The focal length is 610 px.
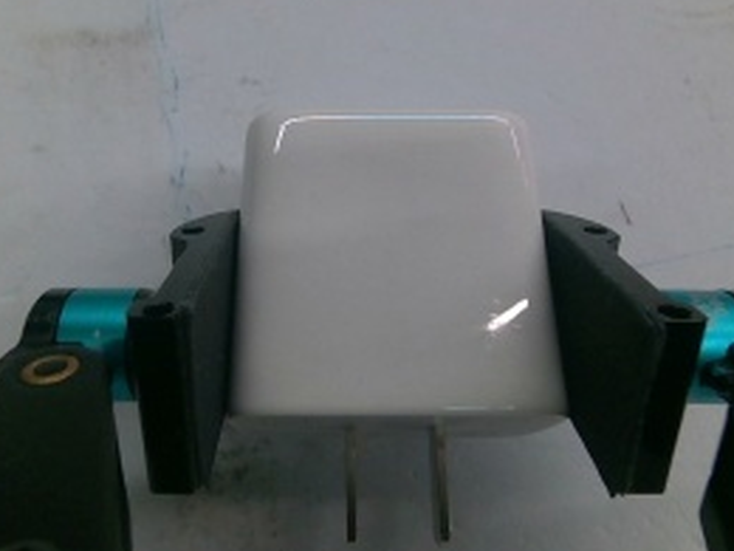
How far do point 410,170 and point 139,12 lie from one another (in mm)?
97

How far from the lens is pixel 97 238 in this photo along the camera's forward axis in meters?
0.119

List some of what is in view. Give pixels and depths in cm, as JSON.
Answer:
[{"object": "white plug adapter", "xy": [390, 267], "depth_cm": 8.0}]

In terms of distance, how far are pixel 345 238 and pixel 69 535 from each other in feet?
0.157

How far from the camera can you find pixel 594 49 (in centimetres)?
15.3

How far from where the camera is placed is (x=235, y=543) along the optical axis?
0.332ft

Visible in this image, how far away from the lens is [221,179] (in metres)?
0.127

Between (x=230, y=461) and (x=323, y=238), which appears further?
(x=230, y=461)

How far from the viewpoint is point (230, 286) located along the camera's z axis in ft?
0.266

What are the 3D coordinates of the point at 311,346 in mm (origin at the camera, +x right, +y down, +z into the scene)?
(-7, 9, 76)

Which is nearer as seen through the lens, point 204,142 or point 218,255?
point 218,255

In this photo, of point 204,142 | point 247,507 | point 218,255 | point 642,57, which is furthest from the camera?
point 642,57

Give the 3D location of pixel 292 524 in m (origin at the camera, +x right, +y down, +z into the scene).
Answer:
(-0.013, 0.042, 0.104)

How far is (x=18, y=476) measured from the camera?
0.164 feet

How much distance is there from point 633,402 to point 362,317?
0.105 ft

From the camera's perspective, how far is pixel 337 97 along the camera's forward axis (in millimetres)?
139

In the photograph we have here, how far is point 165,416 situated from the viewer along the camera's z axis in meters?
0.066

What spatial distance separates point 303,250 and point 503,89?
0.087 metres
